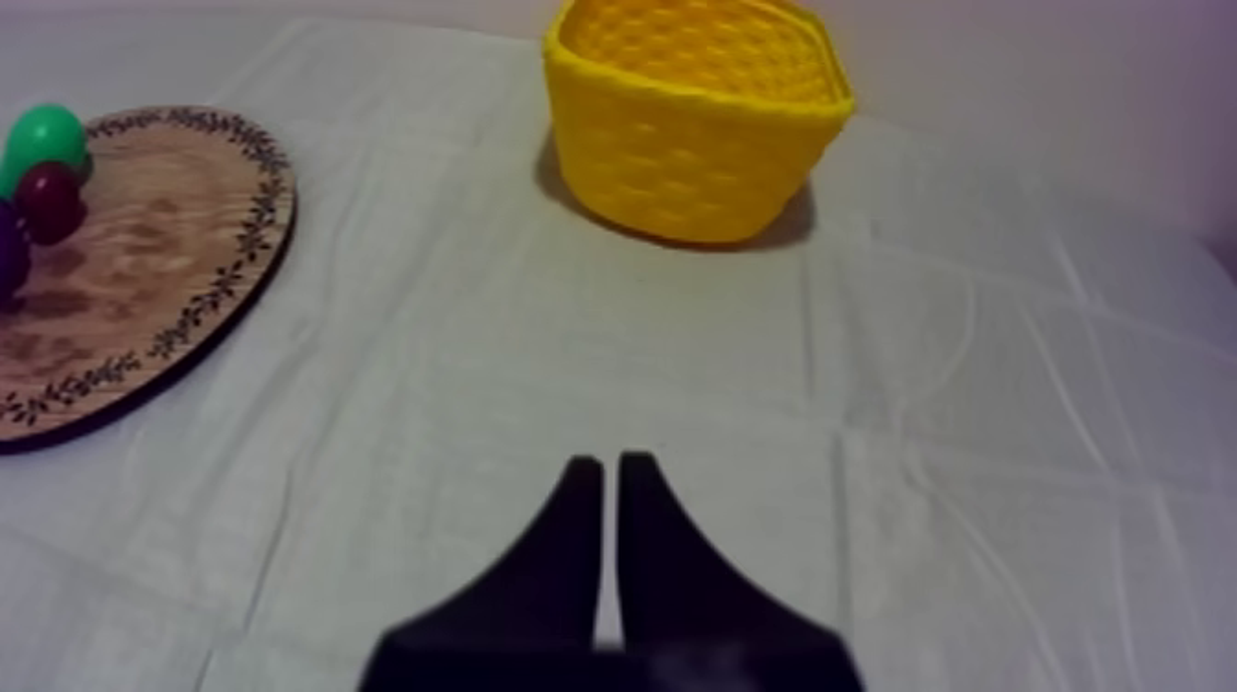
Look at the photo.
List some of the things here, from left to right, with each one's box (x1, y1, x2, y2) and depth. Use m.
- round wooden board: [0, 107, 295, 453], 0.370 m
- dark red ball: [15, 162, 87, 245], 0.323 m
- yellow woven basket: [545, 0, 854, 243], 0.354 m

